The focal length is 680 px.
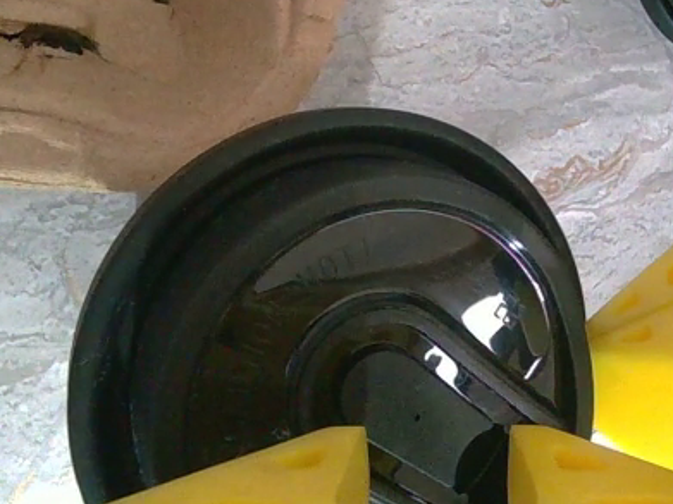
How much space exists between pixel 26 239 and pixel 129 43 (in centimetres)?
7.0

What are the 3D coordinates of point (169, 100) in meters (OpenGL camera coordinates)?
(-0.031, 0.028, -0.130)

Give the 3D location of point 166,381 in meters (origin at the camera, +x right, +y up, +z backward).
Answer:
(-0.022, -0.017, -0.094)

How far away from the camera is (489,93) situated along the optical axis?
0.237 m

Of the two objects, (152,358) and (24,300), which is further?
(24,300)

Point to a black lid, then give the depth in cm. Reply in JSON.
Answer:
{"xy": [326, 312], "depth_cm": 9.8}

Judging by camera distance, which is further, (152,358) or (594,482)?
(152,358)

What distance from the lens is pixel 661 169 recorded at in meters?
0.269

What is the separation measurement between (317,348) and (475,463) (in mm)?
32

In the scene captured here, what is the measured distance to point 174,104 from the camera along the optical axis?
129 mm

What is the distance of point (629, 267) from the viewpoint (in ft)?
0.884

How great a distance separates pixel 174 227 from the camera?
101 millimetres

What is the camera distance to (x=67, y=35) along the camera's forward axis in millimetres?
154

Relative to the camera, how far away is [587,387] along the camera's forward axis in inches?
4.33

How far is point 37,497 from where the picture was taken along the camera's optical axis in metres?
0.207

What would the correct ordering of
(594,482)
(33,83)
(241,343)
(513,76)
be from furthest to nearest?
(513,76) → (33,83) → (241,343) → (594,482)

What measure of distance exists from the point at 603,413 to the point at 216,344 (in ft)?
0.227

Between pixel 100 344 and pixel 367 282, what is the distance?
0.039 meters
